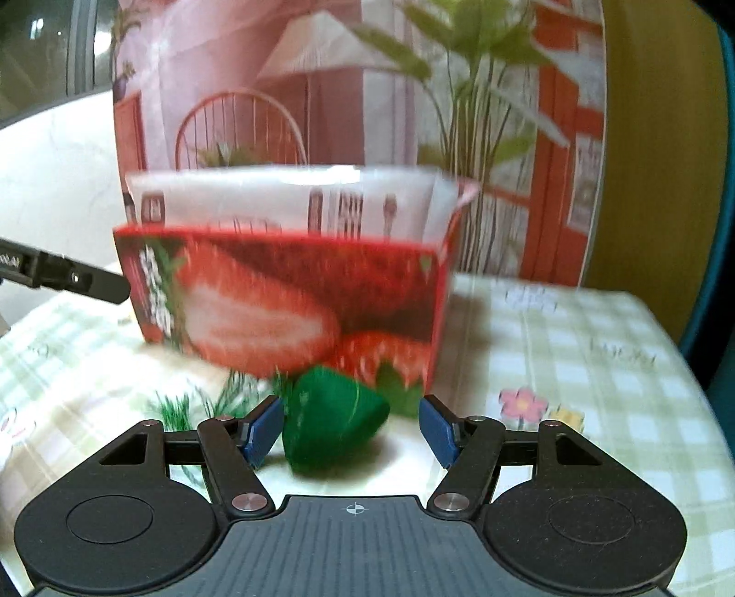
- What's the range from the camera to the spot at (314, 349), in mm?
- About 238 millimeters.
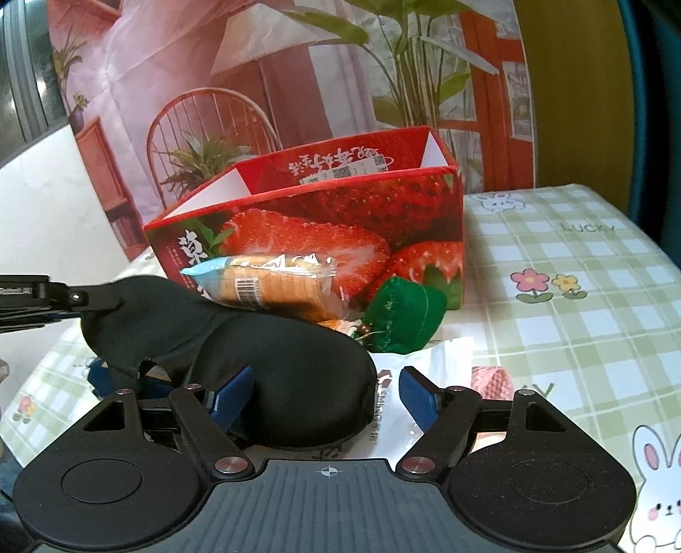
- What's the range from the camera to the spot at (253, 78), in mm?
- About 518 millimeters.
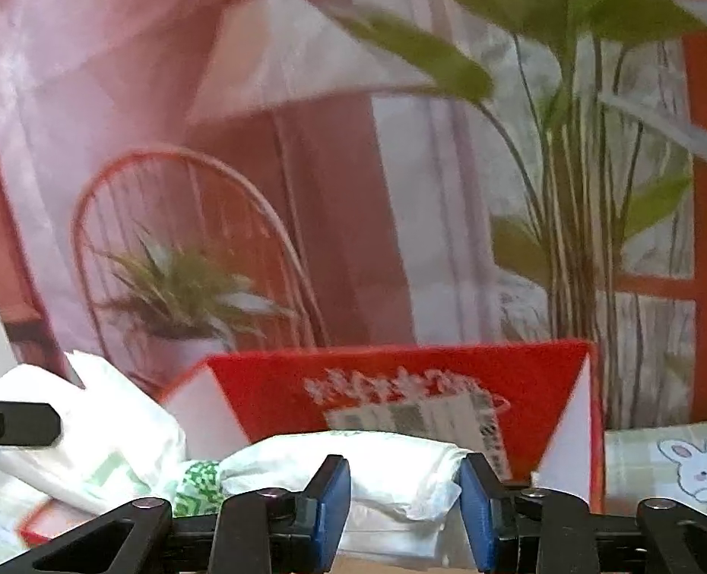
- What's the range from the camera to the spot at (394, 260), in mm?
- About 566 millimeters.
